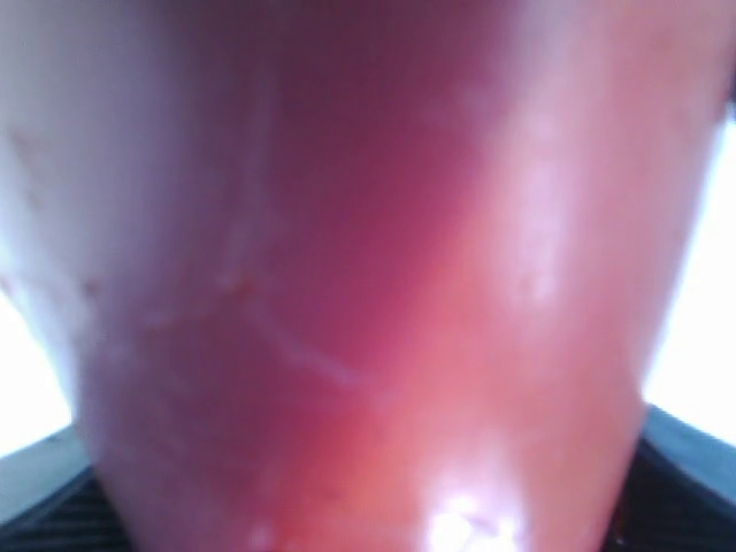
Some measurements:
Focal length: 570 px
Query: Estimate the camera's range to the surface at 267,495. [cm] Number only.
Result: 6.0
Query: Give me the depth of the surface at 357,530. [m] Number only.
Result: 0.052
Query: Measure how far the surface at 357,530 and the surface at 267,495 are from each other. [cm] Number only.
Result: 1.3
